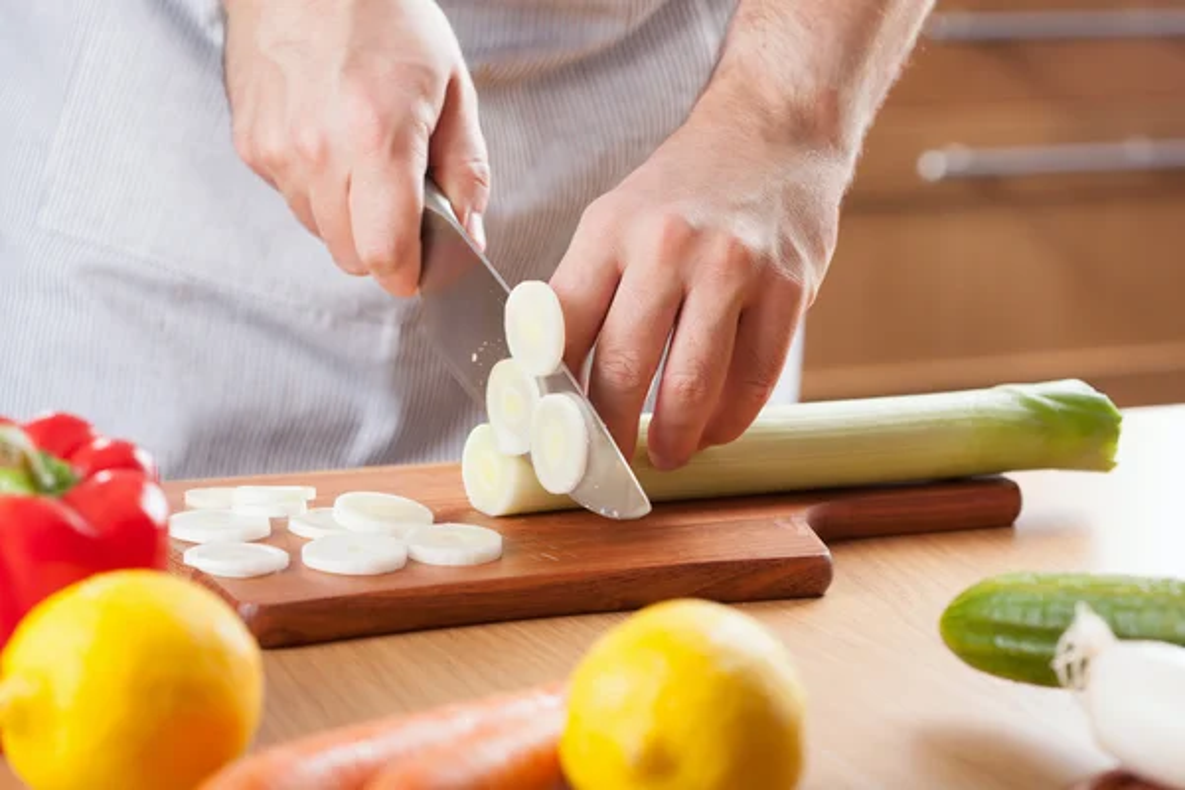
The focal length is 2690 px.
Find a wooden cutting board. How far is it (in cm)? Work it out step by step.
Position in the image: (581, 553)
Edge pixels: (172, 571), (1014, 518)
Apparent size = sqrt((1014 - 172)^2 + (571 - 518)^2) = 844 px
Real size ≈ 32.1 cm
Distance = focal length * real size / apparent size = 2690 * 32.1 / 844 = 102.3 cm
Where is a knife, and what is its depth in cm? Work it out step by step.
Position in the image: (482, 346)
Edge pixels: (427, 180), (632, 516)
Apparent size = sqrt((632 - 427)^2 + (516 - 180)^2) = 394 px
Real size ≈ 15.9 cm
Distance = focal length * real size / apparent size = 2690 * 15.9 / 394 = 108.6 cm
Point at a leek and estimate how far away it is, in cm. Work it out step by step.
Position in the image: (848, 445)
Edge pixels: (469, 486), (1120, 421)
Apparent size = sqrt((1120 - 469)^2 + (486 - 421)^2) = 654 px
Real size ≈ 27.5 cm
Distance = focal length * real size / apparent size = 2690 * 27.5 / 654 = 113.1 cm
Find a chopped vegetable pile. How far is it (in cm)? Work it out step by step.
Position in the image: (322, 530)
Edge pixels: (168, 526), (500, 542)
Apparent size = sqrt((500 - 168)^2 + (542 - 526)^2) = 332 px
Real size ≈ 12.8 cm
Distance = focal length * real size / apparent size = 2690 * 12.8 / 332 = 103.7 cm
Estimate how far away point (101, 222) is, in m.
1.246
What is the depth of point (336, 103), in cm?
107.3
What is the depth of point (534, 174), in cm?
125.7
